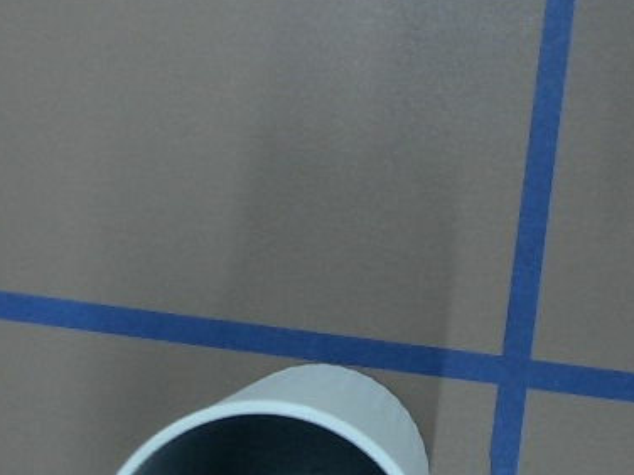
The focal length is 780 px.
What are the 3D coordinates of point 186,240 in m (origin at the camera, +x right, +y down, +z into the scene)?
(-0.046, 0.001, 0.284)

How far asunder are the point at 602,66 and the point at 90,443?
22.5 cm

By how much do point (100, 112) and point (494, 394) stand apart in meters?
0.174

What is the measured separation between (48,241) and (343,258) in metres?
0.107

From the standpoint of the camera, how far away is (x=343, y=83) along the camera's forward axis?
27.8cm

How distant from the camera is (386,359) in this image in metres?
0.273

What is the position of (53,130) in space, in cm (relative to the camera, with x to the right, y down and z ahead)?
(-9.5, -3.9, 29.2)

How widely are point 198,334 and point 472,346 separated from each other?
0.097 meters

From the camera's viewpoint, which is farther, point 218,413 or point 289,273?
point 289,273

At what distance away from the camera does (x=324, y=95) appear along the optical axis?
278 mm

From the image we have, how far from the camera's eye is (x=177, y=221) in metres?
0.285

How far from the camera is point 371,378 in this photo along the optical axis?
0.897 ft

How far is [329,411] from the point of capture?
183 mm

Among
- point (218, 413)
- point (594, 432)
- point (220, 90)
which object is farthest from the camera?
point (220, 90)

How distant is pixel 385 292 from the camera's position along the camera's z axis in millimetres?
273

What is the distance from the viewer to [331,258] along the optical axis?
276mm

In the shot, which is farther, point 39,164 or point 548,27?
point 39,164

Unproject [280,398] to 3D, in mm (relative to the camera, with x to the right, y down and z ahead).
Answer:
(-9, 39, 189)

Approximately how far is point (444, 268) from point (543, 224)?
3.8 cm

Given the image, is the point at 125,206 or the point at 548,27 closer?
the point at 548,27

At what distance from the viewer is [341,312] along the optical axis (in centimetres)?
27.5

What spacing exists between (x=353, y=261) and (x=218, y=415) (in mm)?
104

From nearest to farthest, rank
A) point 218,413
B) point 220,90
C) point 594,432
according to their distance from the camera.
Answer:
point 218,413
point 594,432
point 220,90
